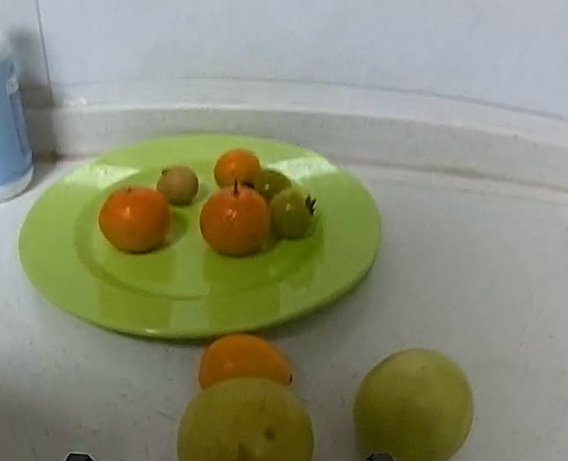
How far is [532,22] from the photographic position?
0.367m

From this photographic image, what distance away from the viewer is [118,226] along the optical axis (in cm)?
28.8

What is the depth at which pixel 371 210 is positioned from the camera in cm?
32.7

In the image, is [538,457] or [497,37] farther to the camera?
[497,37]

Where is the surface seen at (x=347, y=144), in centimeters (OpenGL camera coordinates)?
(5.2, 7.1, -42.0)

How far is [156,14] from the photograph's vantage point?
37.6cm

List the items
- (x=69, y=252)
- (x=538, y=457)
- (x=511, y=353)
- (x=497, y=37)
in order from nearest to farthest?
(x=538, y=457)
(x=511, y=353)
(x=69, y=252)
(x=497, y=37)

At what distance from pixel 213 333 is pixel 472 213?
0.234 metres

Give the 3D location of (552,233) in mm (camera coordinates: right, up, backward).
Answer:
(209, 6, -368)

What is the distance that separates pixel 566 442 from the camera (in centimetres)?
20.9

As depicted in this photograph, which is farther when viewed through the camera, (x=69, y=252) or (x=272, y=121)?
(x=272, y=121)

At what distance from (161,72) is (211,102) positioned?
48 millimetres

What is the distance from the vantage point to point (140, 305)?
0.823 ft

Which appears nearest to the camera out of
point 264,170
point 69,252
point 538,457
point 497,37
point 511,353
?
point 538,457

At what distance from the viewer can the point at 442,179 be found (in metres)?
0.420

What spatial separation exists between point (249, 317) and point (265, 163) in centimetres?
16.5

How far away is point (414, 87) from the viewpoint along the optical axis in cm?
40.7

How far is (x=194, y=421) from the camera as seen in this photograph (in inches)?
6.57

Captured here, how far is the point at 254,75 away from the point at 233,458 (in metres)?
0.322

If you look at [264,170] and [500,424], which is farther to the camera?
[264,170]

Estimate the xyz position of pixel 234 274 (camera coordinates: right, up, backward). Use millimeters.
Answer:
(-28, -24, -290)

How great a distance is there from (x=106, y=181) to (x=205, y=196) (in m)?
0.072

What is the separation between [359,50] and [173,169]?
17.5cm
